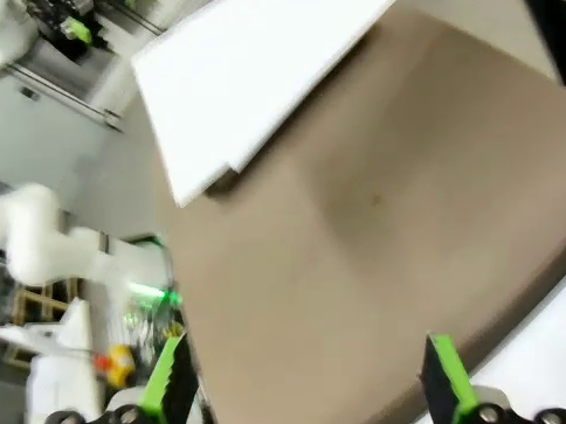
Is the camera closer to the spot at (110, 334) than to the spot at (520, 412)? Return a boolean. -> false
distance camera the held sheet seen at (282, 33)
Answer in centimetres. Just the number. -> 32.3
How far from the camera would you say the spot at (12, 416) is (centimetres)? Just the number. -> 239.6
Range to the spot at (237, 171) (centimetres)? Just the number. -> 69.7
Would you say the spot at (384, 243) lies more than 87 cm from where the camera is? Return a boolean. -> false
Give me the depth of the spot at (64, 350). Answer in centimetres. Just the number. -> 107.6
dist the held sheet seen at (282, 33) to the spot at (237, 171) (centimetres)? Just the number. -> 38.9
How far back from the lens is the spot at (230, 310) (centimetres)? Just the number. -> 58.9
